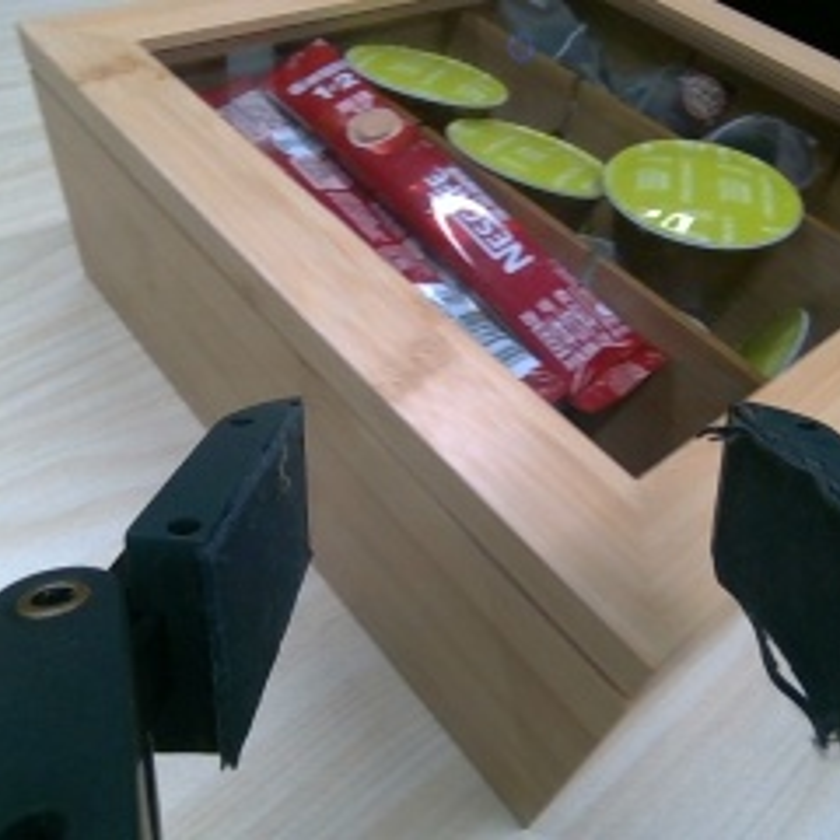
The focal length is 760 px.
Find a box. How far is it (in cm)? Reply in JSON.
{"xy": [509, 516], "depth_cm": 12.0}
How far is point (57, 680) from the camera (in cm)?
6.0
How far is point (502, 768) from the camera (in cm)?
16.3
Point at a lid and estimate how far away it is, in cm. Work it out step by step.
Position in the image: (705, 197)
Opposite edges: (608, 176), (801, 214)
Size in the image = √((801 - 608)² + (214 - 176)²) = 197 px
Physical size ≈ 5.2 cm
Distance from the camera = focal length × physical size / size in the image = 760 × 5.2 / 197 = 20.1 cm
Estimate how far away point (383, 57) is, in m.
0.241
